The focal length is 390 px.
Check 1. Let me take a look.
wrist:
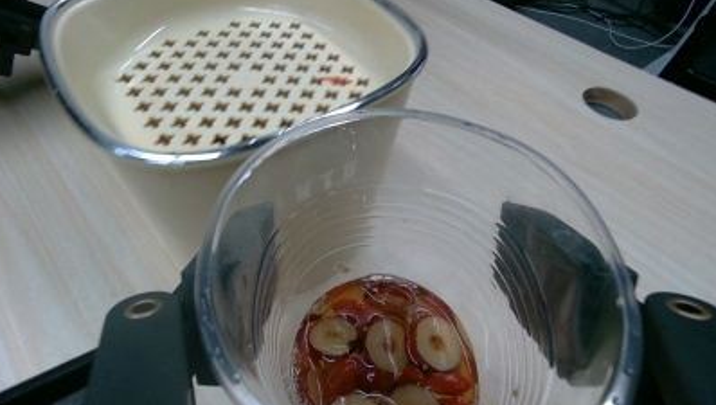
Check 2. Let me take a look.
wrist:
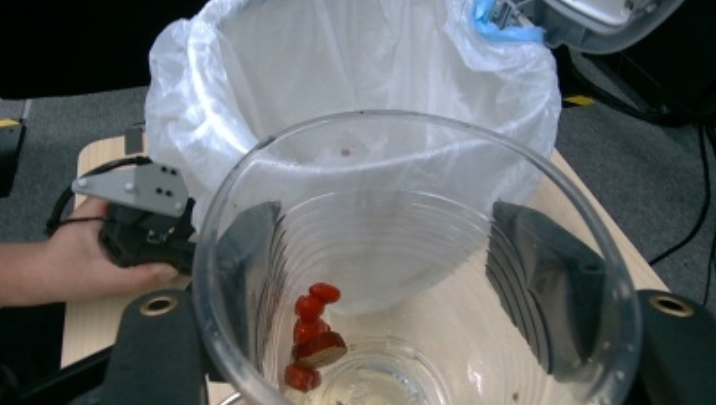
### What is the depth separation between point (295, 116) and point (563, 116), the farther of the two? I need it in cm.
112.5 centimeters

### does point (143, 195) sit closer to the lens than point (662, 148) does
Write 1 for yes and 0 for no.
1

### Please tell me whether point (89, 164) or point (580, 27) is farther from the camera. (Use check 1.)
point (580, 27)

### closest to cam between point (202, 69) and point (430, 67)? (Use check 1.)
point (202, 69)

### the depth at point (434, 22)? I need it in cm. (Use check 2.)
30.8 centimeters

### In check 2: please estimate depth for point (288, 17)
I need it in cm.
29.1 centimeters

